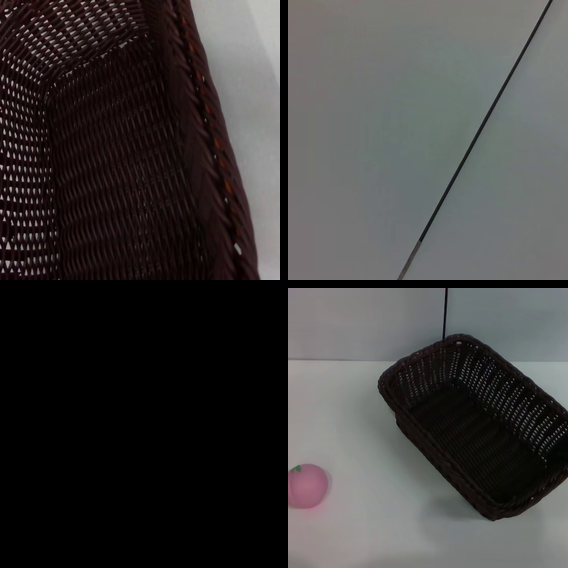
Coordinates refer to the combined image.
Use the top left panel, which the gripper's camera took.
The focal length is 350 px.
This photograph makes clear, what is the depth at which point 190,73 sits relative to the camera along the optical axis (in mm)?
212

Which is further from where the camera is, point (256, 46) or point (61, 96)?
point (61, 96)

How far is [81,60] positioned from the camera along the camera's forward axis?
0.366 meters

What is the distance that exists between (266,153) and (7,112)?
8.96 inches

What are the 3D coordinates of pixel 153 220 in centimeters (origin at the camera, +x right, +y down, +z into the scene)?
(1.0, 6.3, 27.6)

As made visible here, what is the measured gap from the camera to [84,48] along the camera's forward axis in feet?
1.173

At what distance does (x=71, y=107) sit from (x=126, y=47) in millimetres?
80

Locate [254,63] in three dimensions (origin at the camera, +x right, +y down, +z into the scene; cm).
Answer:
(9.2, -6.1, 29.0)

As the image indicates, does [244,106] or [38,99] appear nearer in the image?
[244,106]

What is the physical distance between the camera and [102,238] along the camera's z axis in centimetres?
29.1

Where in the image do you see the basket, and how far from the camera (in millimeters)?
(114, 164), 310 millimeters

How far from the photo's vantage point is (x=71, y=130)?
34.5cm

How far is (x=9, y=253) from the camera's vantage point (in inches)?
10.55

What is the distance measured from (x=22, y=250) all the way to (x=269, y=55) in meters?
0.251

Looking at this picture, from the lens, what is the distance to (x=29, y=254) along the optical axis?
0.284m

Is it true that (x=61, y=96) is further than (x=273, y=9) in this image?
Yes

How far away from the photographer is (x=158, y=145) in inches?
11.65

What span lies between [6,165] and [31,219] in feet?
0.168
